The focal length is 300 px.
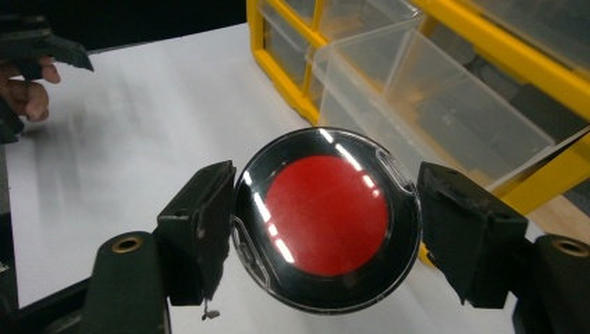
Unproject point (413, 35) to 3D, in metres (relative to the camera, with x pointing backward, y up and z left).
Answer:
(-0.200, 0.087, -0.079)

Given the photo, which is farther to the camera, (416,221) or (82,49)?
(82,49)

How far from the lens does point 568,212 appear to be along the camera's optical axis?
0.39 metres

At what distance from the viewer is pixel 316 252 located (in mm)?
78

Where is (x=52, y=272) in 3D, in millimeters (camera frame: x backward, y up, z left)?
(-276, -97, 223)

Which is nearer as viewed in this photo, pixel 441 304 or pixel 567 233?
pixel 441 304

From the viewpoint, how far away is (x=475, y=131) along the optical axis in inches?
7.52

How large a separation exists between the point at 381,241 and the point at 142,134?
0.37 meters

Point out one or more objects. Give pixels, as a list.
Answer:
- clear drawer (418, 89)

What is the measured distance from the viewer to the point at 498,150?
0.18m

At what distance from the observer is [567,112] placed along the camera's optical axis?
0.547 feet

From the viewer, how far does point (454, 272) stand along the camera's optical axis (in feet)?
0.25

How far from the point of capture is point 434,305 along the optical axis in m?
0.29

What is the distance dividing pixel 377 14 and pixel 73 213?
34.7 cm

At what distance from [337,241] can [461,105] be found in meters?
0.16

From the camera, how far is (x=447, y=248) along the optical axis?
0.256ft

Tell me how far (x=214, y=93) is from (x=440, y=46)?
0.31 m

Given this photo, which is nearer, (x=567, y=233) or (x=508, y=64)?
(x=508, y=64)
